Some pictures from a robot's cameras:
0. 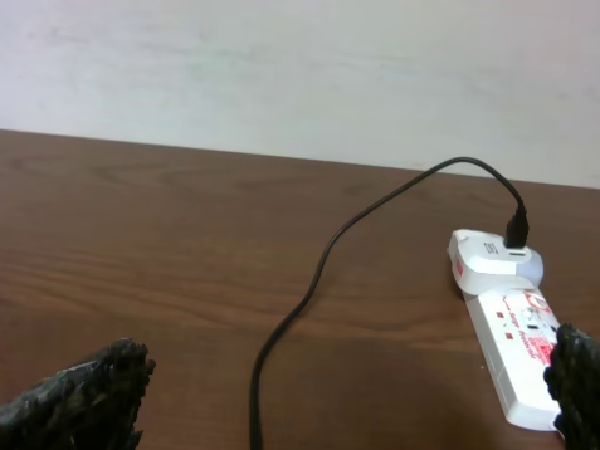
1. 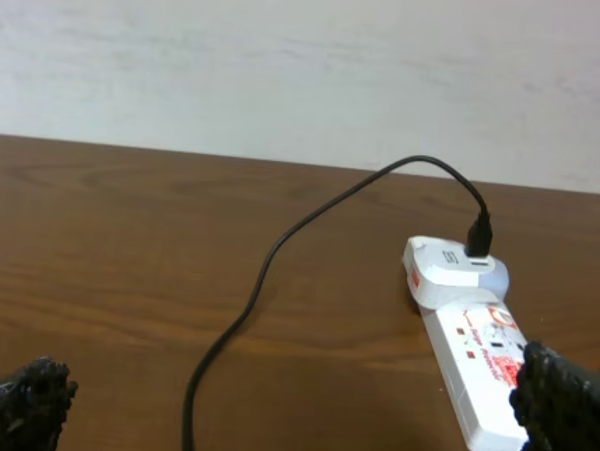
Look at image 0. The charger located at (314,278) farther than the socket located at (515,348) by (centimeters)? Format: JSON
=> {"estimate_cm": 9.9}
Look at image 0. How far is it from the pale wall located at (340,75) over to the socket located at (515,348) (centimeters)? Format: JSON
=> {"estimate_cm": 41.3}
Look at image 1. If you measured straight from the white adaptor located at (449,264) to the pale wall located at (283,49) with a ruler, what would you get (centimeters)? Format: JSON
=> {"estimate_cm": 34.4}
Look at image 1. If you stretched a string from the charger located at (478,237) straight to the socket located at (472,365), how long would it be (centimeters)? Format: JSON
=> {"estimate_cm": 9.9}
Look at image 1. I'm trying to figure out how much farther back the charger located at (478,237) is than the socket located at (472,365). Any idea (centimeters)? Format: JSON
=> {"estimate_cm": 5.0}
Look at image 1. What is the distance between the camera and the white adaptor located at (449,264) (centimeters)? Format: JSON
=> {"estimate_cm": 34.0}
